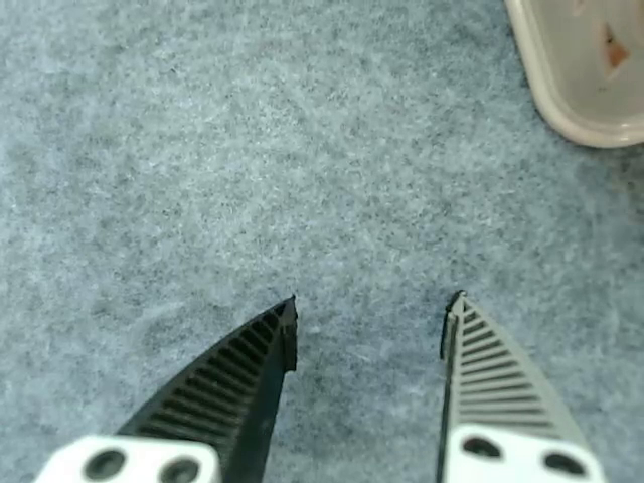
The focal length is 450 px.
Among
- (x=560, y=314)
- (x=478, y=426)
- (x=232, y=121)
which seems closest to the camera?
(x=478, y=426)

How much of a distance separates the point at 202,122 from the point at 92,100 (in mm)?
40

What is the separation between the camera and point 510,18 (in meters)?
0.126

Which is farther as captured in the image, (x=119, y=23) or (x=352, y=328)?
(x=119, y=23)

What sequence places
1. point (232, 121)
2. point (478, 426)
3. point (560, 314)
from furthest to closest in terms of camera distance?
point (232, 121)
point (560, 314)
point (478, 426)

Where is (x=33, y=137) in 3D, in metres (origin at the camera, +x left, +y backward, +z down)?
(0.095, -0.151, -0.034)

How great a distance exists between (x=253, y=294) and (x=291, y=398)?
3.1cm

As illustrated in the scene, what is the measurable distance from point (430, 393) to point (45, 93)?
153 millimetres

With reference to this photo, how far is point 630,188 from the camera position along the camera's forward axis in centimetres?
11.7

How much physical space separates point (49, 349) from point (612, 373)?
0.158 metres

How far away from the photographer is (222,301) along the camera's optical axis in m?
0.132

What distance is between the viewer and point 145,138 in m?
0.143

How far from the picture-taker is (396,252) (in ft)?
0.410

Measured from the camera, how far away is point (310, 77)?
0.136m

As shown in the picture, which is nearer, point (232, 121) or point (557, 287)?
point (557, 287)

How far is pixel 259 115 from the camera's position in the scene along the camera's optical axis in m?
0.137

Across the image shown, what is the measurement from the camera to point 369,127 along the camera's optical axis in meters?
0.131

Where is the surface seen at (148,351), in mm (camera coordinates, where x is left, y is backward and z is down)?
(51, -135, 33)

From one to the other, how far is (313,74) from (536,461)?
0.112 m

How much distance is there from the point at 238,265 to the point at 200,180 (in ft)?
0.094

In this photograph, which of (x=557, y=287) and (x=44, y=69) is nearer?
(x=557, y=287)

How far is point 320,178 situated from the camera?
0.432 feet

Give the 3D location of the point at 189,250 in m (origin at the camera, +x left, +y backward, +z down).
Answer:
(0.039, -0.136, 0.003)
